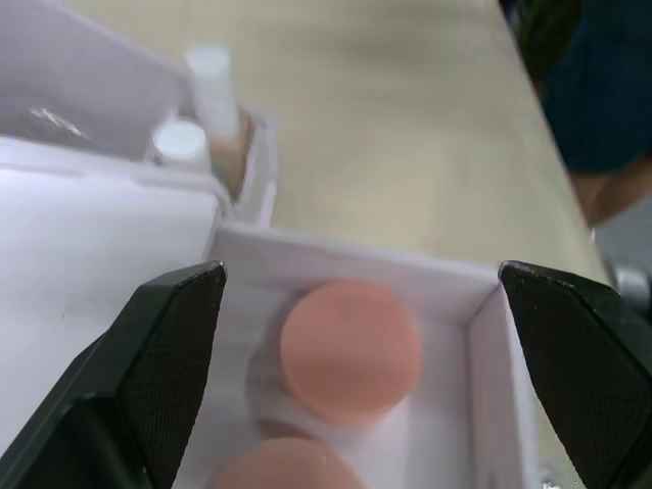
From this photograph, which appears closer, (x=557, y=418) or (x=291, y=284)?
(x=557, y=418)

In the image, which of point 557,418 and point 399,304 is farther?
point 399,304

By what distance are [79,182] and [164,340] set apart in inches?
4.35

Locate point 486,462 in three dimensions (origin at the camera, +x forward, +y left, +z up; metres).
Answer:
(0.137, -0.055, -0.075)

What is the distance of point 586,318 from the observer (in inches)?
2.71

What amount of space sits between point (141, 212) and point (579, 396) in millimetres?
137

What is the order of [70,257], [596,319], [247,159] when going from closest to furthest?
1. [596,319]
2. [70,257]
3. [247,159]

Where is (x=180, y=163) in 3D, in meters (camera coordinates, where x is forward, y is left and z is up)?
(0.169, 0.062, 0.034)

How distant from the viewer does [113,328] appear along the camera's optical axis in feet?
0.212

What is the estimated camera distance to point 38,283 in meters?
0.124

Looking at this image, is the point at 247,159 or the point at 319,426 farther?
the point at 247,159

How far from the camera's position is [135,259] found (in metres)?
0.131

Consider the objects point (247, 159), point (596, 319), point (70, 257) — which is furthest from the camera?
point (247, 159)

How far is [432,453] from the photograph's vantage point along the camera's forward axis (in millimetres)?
142

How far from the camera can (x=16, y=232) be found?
13.4cm

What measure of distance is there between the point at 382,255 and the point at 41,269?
112 mm

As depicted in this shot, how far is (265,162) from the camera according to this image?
265mm

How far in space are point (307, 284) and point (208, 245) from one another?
0.043m

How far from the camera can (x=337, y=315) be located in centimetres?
15.0

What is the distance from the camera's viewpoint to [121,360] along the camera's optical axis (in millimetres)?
58

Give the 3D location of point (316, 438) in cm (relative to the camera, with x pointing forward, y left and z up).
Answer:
(13.9, 0.3, -6.7)

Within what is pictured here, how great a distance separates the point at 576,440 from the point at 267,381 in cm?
10.4
